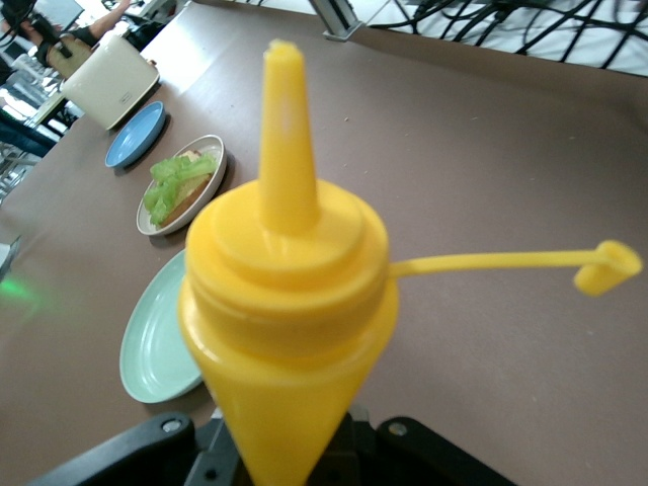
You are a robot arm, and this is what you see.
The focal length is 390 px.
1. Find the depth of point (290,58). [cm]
8.2 centimetres.
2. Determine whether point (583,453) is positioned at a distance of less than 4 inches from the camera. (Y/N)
N
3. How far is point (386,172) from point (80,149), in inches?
It's about 49.9 inches.
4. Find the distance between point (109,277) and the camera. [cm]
66.2 centimetres from the camera.
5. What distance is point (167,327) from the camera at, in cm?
It's 48.5 centimetres away.
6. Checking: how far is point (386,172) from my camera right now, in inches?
Point (386,172) sits about 16.6 inches away.
